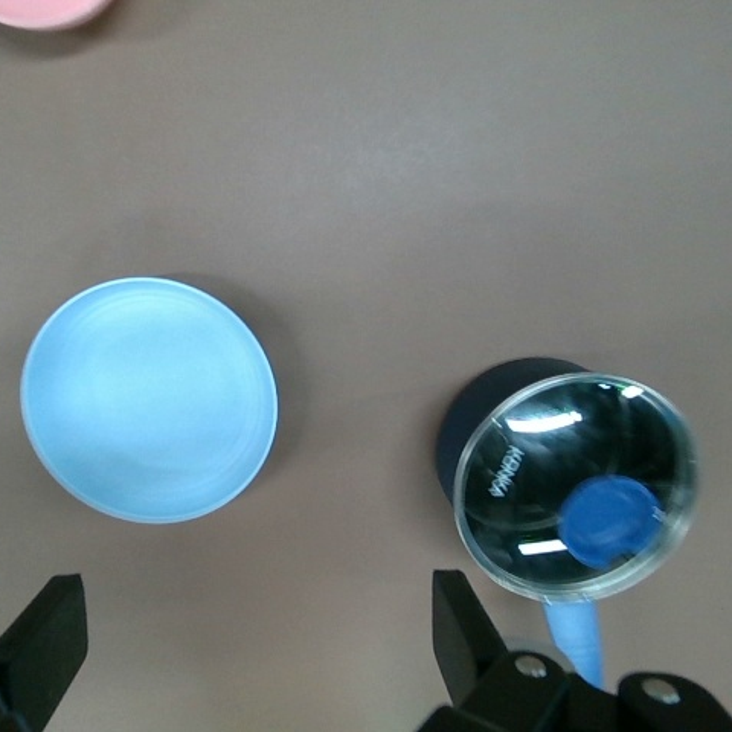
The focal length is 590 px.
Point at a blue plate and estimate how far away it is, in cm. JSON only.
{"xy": [150, 392], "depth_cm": 47.2}
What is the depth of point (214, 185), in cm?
44.3
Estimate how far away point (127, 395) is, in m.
0.473
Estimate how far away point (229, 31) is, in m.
0.418
